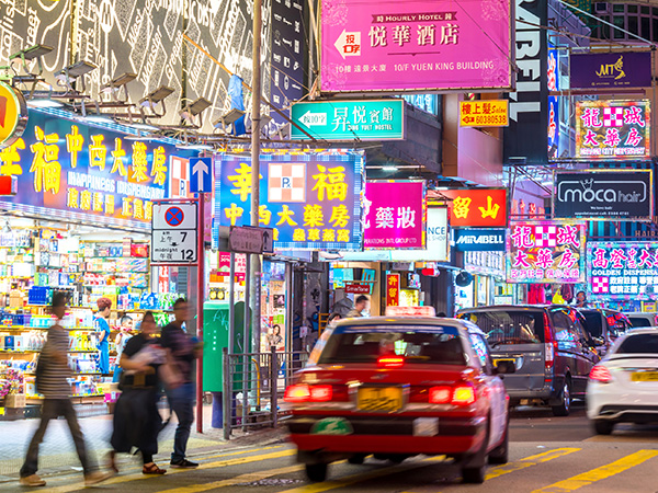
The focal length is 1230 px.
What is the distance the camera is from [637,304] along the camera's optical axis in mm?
54547

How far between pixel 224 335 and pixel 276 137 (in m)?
9.31

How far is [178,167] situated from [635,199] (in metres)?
17.8

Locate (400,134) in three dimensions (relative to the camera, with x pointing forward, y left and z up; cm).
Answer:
(2226, -130, 204)

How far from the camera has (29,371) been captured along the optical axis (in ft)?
64.0

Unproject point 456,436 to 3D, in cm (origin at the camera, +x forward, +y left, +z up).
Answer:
(1094, -114, -170)

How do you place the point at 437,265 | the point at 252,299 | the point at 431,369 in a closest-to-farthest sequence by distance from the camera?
1. the point at 431,369
2. the point at 252,299
3. the point at 437,265

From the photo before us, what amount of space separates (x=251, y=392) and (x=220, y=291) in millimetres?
8460

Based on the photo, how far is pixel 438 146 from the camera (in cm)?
3512

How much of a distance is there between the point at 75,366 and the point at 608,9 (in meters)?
43.3

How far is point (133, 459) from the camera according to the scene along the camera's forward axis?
14.1m

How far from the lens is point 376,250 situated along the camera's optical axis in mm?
27654

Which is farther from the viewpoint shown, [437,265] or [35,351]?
[437,265]

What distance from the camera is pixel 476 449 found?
11150mm

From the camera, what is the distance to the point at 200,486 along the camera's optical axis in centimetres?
1124

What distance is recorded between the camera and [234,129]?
2316 centimetres

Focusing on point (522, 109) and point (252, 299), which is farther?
point (522, 109)

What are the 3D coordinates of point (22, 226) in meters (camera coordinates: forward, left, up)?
(21.11, 5.23, 0.35)

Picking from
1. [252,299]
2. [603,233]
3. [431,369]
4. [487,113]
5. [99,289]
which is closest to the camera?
[431,369]

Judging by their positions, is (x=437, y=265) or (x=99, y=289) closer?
(x=99, y=289)

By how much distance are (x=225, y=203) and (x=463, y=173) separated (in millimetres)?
16465

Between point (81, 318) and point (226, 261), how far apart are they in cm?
545

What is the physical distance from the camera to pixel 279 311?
1129 inches
